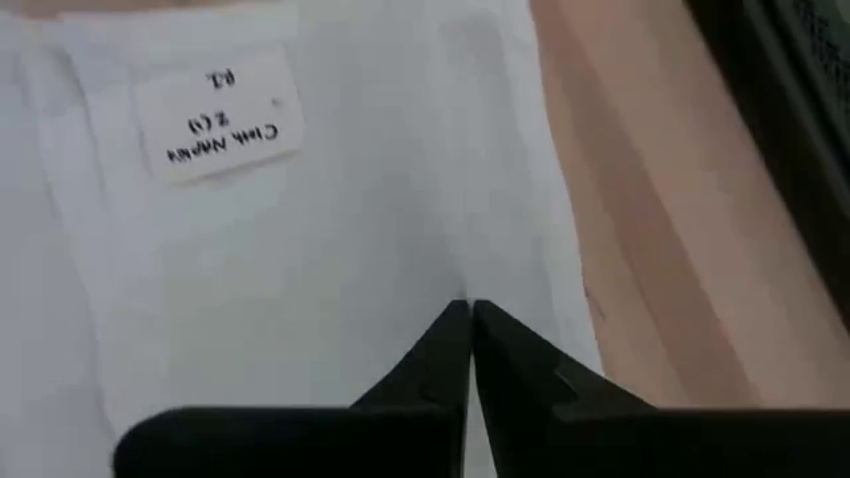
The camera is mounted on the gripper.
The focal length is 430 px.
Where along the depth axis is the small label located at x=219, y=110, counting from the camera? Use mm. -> 150 mm
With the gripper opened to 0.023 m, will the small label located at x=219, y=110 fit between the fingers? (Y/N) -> N
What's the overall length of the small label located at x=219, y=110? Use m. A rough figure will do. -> 0.05 m
